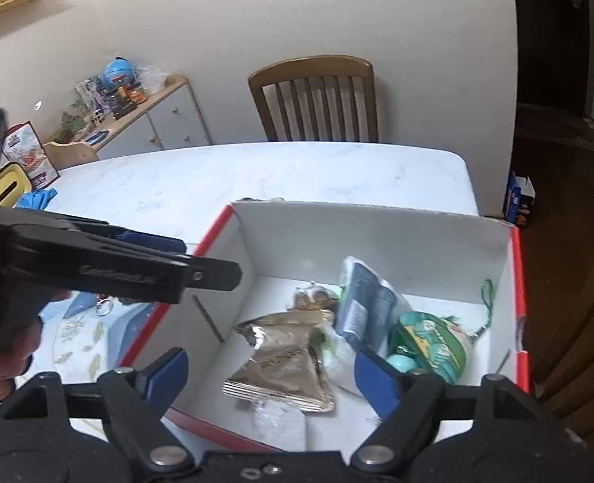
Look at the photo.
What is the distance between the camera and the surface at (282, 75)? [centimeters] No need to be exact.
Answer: 117 centimeters
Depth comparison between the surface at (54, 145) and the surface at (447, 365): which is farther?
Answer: The surface at (54, 145)
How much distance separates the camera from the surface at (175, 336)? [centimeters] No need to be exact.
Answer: 29 centimeters
